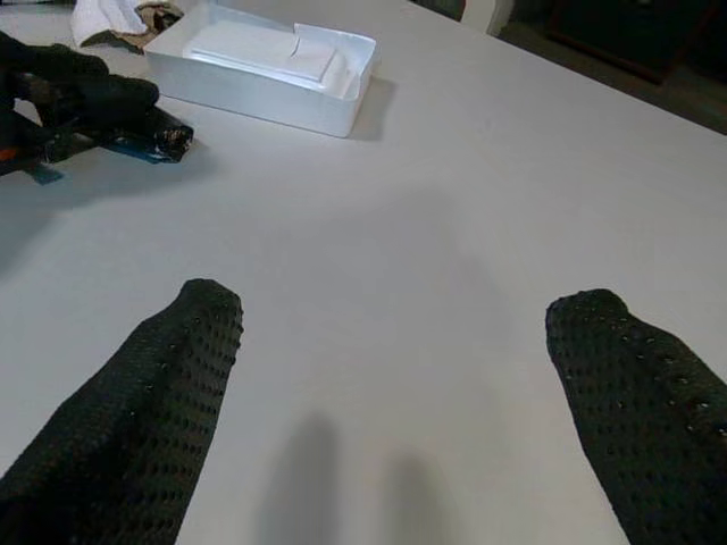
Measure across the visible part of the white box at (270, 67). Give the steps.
Real size ≈ 15.2 cm
Opposite edges: (153, 40), (364, 89)
Apparent size = sqrt((364 - 153)^2 + (89 - 40)^2) = 217 px
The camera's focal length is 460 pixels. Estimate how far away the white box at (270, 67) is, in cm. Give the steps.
Depth = focal length * real size / apparent size = 460 * 15.2 / 217 = 32.2 cm
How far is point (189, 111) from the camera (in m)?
0.321
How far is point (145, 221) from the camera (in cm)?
23.9
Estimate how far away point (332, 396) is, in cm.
18.9
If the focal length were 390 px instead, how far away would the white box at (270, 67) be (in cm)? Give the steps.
Depth = focal length * real size / apparent size = 390 * 15.2 / 217 = 27.3 cm
